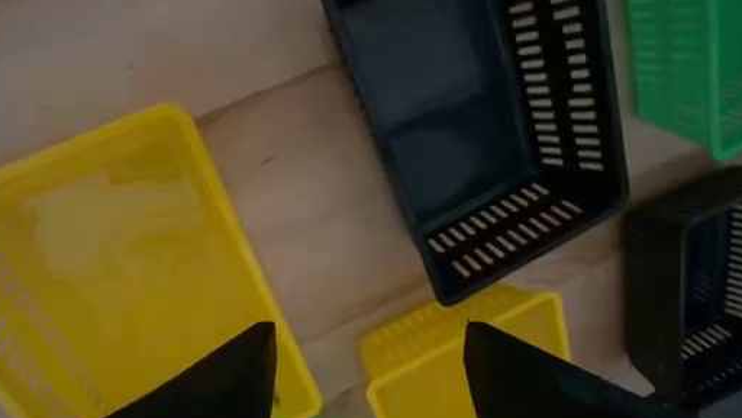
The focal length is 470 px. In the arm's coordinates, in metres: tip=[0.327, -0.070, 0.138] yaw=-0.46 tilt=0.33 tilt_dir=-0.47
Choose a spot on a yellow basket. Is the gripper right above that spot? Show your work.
Yellow basket: pixel (71, 273)
Spot straight below the gripper: (260, 206)
Gap right in the image ~ -0.093 m
Gap up in the image ~ -0.026 m
Image right, in the arm's axes = (cos(yaw), sin(yaw)) = (cos(-0.46), sin(-0.46)) = (0.896, -0.444)
Image up, in the arm's axes = (-sin(yaw), cos(yaw)) = (0.444, 0.896)
Move = gap right * image right + gap up * image up = -0.093 * (0.896, -0.444) + (-0.026) * (0.444, 0.896) = (-0.095, 0.018) m
Target = tip + move = (0.327, -0.070) + (-0.095, 0.018) = (0.232, -0.052) m
Distance to move = sqrt((-0.095)**2 + 0.018**2) = 0.097 m
Lined up (within 0.02 m)? 0.097 >= 0.02, so no
